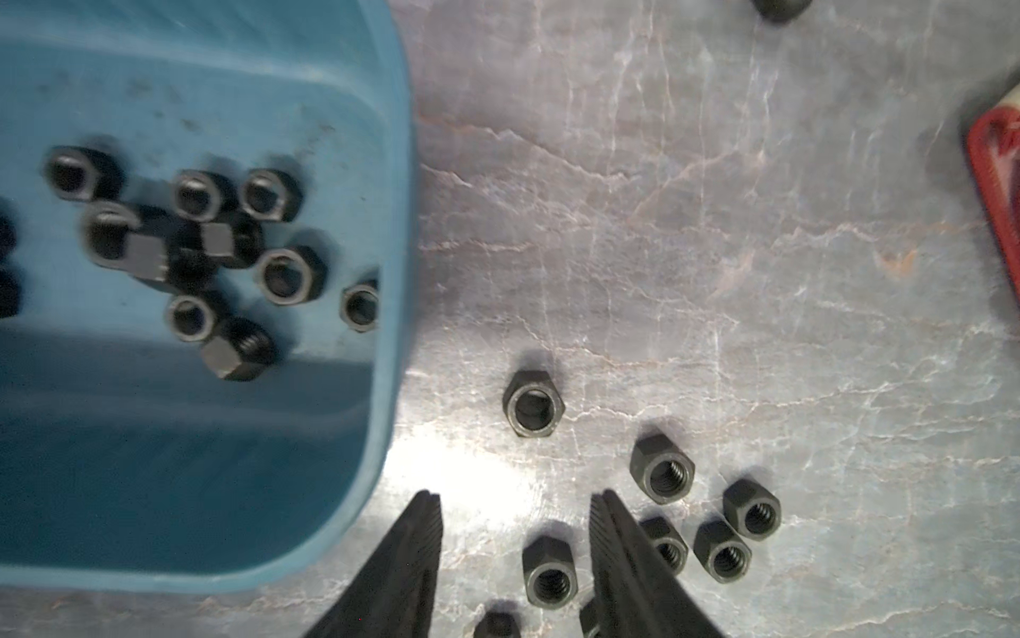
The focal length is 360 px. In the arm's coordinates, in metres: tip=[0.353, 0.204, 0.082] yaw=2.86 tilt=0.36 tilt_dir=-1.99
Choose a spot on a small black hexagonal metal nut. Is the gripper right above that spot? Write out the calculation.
Small black hexagonal metal nut: pixel (660, 466)
Where the gripper would land: (506, 429)
Offset right in the image ≈ 0.069 m
Offset up in the image ≈ -0.021 m
Image right, in the arm's axes = (cos(yaw), sin(yaw)) = (cos(2.86), sin(2.86)) = (-0.961, 0.278)
Image up, in the arm's axes = (-sin(yaw), cos(yaw)) = (-0.278, -0.961)
Move = offset right · image right + offset up · image up = 0.069 · (-0.961, 0.278) + (-0.021) · (-0.278, -0.961) = (-0.060, 0.039) m
New position = tip + move = (0.353, 0.204) + (-0.060, 0.039) = (0.293, 0.243) m
Distance to move = √((-0.060)² + 0.039²) = 0.072 m
Lined up (within 0.02 m)? 0.072 ≥ 0.02, so no
